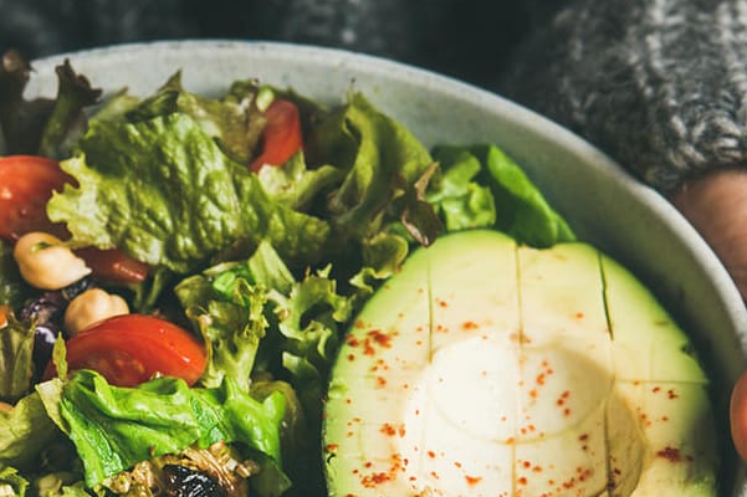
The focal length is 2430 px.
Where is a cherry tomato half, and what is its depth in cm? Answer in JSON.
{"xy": [137, 349], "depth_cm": 48.1}
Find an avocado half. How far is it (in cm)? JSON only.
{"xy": [521, 444], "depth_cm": 47.3}
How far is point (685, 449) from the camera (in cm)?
45.7
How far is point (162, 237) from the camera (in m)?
0.502
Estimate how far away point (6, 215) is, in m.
0.506
